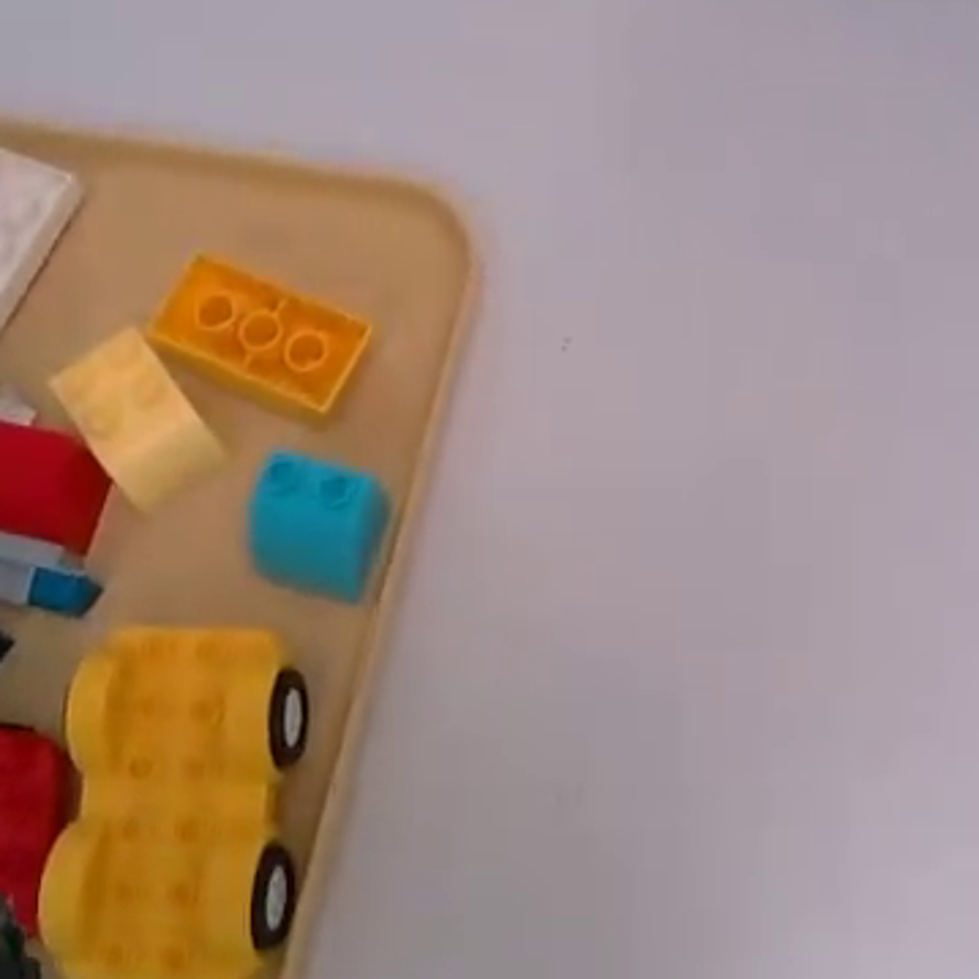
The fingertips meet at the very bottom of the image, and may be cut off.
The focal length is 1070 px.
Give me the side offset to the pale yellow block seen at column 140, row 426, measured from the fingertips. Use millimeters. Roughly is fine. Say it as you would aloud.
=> Left by one hundred seventeen millimetres
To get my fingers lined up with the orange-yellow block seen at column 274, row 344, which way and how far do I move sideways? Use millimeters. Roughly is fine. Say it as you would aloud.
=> Left by seventy-eight millimetres
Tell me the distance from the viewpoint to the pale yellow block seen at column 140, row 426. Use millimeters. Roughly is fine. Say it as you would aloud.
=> Three hundred seventeen millimetres
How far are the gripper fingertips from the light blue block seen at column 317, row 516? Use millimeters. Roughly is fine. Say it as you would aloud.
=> Two hundred seventeen millimetres
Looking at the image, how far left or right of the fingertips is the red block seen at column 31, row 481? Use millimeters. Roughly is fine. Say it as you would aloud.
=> Left by one hundred forty-six millimetres
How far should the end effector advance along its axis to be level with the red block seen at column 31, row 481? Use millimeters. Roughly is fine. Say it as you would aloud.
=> Two hundred nineteen millimetres
